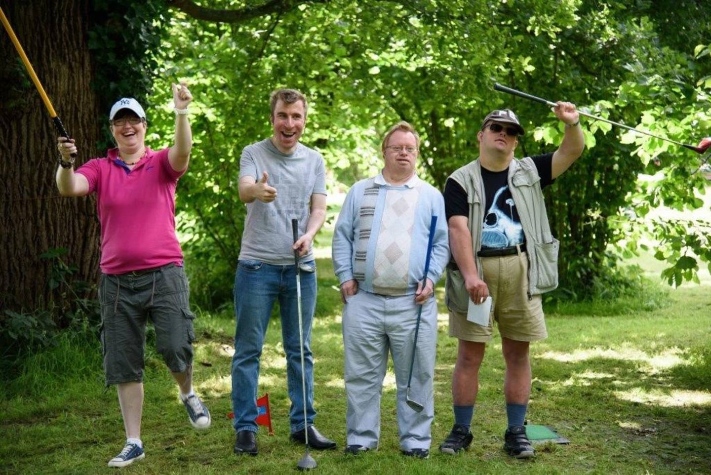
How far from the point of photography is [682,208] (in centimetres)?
571

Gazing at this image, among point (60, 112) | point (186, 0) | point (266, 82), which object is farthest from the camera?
point (266, 82)

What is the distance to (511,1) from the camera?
7148 millimetres

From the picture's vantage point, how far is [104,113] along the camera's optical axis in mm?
6289

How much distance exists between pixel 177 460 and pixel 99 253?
2.50 metres

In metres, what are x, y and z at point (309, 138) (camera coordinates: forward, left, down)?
(10.46, 0.57, -1.21)

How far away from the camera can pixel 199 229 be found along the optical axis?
10148 millimetres

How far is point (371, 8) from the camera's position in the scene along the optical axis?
25.5ft

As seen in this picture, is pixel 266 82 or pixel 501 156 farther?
pixel 266 82

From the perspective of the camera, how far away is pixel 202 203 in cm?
954

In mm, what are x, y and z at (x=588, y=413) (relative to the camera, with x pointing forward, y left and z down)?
(5180, -1414, 1067)

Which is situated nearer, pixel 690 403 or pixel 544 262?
pixel 544 262

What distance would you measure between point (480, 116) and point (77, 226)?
563 centimetres

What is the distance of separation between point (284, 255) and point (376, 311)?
1.78ft

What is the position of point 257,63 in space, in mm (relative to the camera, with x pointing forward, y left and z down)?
(8812, 1006, -1790)

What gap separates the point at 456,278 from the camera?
4.32 m

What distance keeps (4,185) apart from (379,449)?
11.0 feet

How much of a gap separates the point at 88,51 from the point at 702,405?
15.8 feet

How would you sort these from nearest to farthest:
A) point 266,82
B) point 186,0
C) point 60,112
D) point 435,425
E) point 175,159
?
1. point 175,159
2. point 435,425
3. point 60,112
4. point 186,0
5. point 266,82

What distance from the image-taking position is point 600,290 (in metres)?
9.88

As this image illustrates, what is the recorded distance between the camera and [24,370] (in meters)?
5.70

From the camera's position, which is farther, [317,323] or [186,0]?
[317,323]

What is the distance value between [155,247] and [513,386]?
6.27 ft
